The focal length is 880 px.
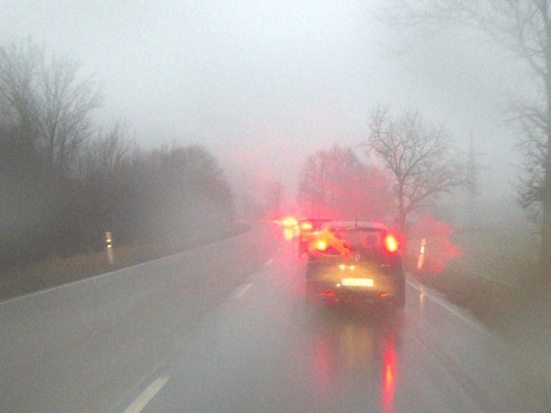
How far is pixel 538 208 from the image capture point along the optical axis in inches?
1044

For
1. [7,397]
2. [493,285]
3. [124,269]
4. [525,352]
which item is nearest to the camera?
[7,397]

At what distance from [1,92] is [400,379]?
21.4 metres

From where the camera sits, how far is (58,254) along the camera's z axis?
1347 inches

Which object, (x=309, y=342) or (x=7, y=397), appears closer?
(x=7, y=397)

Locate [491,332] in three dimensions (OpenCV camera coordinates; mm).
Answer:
(2938, 1633, 11805)

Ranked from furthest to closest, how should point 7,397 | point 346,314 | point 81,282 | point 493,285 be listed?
point 81,282 > point 493,285 > point 346,314 > point 7,397

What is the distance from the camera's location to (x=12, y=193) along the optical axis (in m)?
31.2

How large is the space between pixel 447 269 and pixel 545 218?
3.39 m

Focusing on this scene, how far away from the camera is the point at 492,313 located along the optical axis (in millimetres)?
14688

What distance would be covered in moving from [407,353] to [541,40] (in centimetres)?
1529

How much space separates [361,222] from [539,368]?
5.12m

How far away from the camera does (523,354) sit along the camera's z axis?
10.2 m

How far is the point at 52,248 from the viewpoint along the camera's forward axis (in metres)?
33.9

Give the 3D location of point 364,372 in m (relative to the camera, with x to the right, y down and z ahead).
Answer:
(1.39, 2.45, 13.57)

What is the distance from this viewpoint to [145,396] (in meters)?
7.53

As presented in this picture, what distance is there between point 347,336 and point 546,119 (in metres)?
15.5

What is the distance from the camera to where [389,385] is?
13477 mm

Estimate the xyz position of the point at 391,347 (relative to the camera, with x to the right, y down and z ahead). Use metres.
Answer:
(1.82, 2.10, 13.69)

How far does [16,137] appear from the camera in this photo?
34.2 meters

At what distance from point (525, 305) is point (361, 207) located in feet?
11.8

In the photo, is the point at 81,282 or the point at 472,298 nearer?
the point at 472,298
